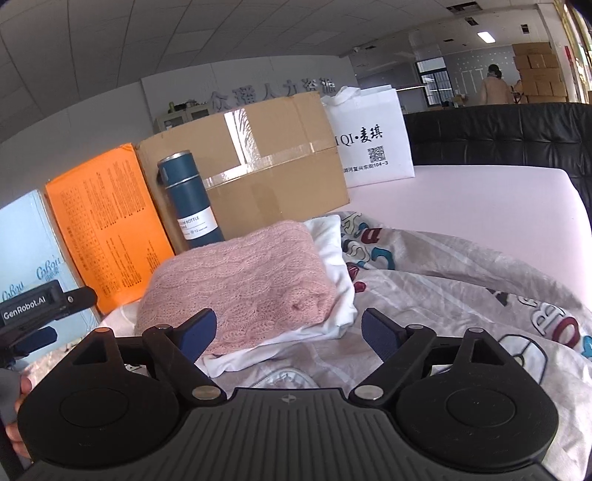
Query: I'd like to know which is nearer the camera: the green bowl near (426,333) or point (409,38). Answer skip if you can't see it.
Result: skip
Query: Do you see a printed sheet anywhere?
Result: yes
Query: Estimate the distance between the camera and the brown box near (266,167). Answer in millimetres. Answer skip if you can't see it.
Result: 543 mm
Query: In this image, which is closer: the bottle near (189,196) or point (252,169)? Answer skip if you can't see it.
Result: the bottle near (189,196)
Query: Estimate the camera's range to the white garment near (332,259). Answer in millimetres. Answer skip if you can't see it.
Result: 287 mm
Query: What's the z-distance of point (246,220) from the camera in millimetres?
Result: 554 mm
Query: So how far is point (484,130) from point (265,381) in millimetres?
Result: 1645 mm
